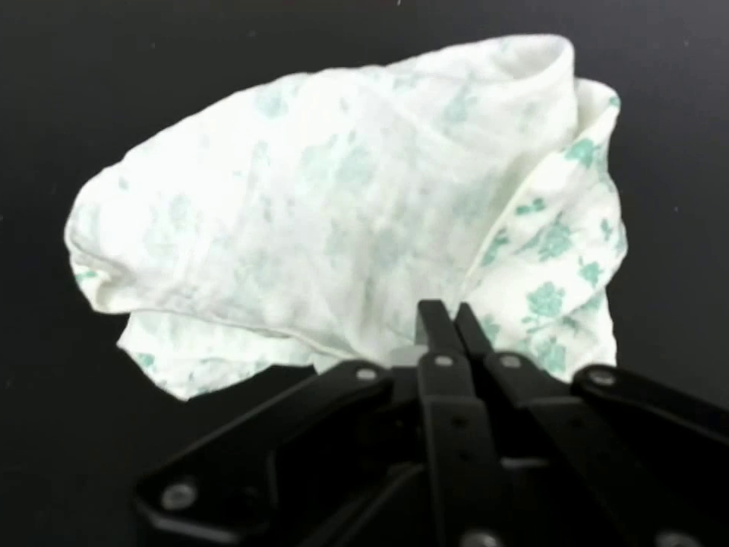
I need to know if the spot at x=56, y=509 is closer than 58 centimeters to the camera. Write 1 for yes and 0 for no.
1

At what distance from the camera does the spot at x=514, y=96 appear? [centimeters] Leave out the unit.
17.1

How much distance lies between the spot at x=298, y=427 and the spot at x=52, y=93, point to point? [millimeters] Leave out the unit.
184

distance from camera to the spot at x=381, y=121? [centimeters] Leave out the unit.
18.1

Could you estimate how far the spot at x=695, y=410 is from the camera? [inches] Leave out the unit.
4.4

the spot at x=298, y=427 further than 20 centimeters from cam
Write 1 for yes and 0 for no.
0

